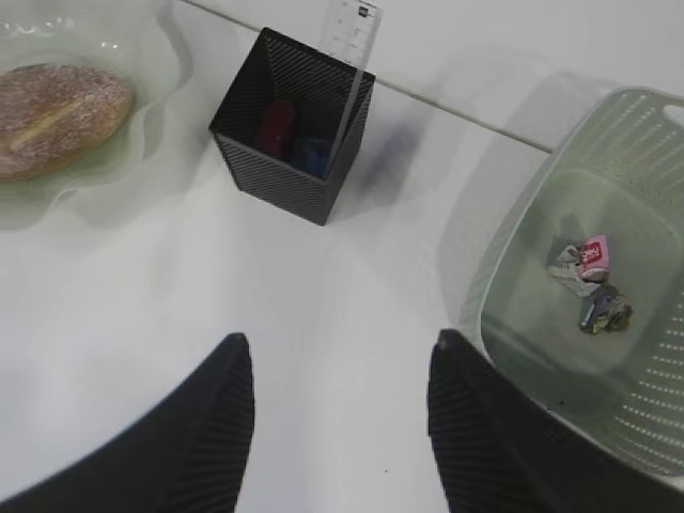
Compared with the jaws, the holder at pixel [289, 139] is off to the left.
The forward distance from the fingertips along the gripper's axis to the holder at pixel [289, 139] is twenty-six centimetres.
